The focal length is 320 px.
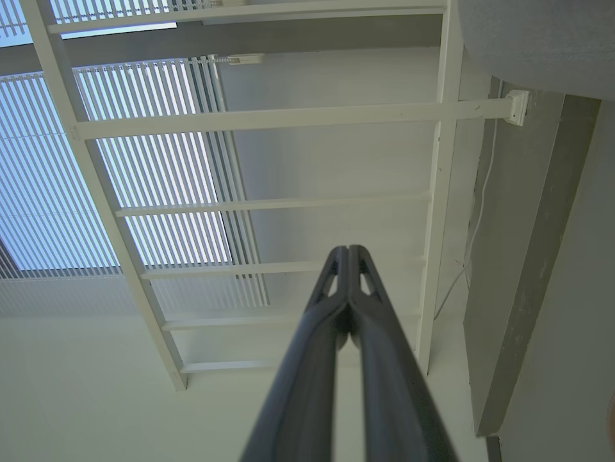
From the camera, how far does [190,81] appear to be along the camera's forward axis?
843mm

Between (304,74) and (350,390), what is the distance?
38.64 inches

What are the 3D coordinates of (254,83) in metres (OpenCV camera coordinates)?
(-0.146, -0.408, 0.881)

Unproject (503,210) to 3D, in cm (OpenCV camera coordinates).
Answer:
(48.8, -5.0, 73.6)

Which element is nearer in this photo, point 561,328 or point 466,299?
point 561,328

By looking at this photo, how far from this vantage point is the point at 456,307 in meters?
1.065

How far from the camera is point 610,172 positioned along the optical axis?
0.490 meters

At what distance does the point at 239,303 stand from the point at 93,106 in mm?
736

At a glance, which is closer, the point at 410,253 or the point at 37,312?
the point at 410,253

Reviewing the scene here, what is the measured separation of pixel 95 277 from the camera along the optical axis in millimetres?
1249

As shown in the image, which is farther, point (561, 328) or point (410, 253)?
point (410, 253)

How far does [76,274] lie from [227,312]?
0.611m

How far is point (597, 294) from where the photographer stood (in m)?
0.538

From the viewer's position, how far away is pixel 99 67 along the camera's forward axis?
835mm

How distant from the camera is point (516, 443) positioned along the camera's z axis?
0.856 metres

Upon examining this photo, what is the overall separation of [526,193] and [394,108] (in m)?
0.339

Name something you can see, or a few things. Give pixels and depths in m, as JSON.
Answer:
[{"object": "seat", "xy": [601, 51], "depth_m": 0.171}]

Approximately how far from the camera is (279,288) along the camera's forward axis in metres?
1.166
